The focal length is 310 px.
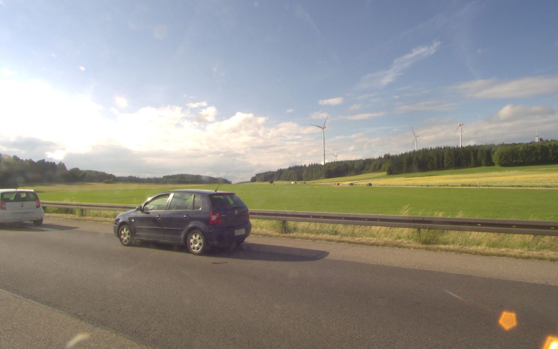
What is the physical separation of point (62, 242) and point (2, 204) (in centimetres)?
545

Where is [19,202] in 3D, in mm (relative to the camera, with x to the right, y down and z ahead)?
(-10064, 1054, 12138)

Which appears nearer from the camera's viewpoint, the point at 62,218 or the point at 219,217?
the point at 219,217

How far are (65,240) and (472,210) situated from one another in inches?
1417

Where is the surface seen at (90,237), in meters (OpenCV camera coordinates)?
(-5.78, 1.85, 9.58)

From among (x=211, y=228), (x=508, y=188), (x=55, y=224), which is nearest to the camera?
(x=211, y=228)

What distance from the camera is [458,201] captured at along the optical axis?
152 feet

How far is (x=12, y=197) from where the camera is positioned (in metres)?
12.1

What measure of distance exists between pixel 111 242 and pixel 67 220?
293 inches

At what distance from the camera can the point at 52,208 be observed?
18.2m

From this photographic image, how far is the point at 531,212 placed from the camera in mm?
29882

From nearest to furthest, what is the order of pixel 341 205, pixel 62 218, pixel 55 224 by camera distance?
pixel 55 224
pixel 62 218
pixel 341 205

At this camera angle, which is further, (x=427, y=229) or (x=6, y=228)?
(x=6, y=228)

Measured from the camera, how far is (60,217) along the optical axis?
1594 centimetres

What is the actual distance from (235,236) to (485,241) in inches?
314

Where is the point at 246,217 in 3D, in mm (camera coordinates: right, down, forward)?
(-805, 1025, 7674)

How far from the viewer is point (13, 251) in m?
7.45

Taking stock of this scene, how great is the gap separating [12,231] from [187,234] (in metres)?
8.12

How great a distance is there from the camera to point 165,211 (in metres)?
7.46

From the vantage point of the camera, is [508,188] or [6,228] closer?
[6,228]

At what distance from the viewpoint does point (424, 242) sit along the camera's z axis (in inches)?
312

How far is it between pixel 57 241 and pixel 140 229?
2817mm

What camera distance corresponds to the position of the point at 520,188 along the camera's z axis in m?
69.0
